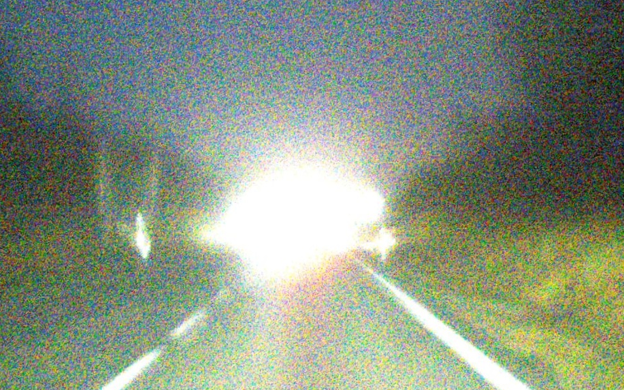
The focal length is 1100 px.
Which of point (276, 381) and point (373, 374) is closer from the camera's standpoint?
point (276, 381)

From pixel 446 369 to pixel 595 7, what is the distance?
22272 millimetres

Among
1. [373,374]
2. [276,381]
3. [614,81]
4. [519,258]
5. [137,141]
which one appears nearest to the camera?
[276,381]

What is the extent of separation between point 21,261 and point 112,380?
25.8 metres

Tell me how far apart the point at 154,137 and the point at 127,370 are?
4185cm

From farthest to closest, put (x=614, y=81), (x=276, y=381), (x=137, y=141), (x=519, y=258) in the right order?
(x=137, y=141), (x=519, y=258), (x=614, y=81), (x=276, y=381)

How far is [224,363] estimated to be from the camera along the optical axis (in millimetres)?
11600

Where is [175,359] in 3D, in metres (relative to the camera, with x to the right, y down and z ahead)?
(-1.49, 1.70, 11.93)

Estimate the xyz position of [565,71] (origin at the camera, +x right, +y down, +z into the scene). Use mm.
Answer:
(7189, -3335, 31123)

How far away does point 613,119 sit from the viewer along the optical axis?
2873 cm

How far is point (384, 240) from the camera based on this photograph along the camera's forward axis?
42.3m

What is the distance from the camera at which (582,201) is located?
31.3m

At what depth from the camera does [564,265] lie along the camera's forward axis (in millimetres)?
26712

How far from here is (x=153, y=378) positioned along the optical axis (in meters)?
10.7

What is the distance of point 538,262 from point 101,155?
28.0 m

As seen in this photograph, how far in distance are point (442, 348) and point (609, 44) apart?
20786mm

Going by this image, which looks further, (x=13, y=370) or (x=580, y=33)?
(x=580, y=33)

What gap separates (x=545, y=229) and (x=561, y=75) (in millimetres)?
5980

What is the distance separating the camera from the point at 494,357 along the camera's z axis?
1181 cm

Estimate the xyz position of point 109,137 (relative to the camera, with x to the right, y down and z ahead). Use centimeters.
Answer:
(-946, -259, 5178)

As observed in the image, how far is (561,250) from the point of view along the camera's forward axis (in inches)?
1114

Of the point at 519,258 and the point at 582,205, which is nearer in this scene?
the point at 582,205

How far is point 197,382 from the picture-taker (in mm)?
9818
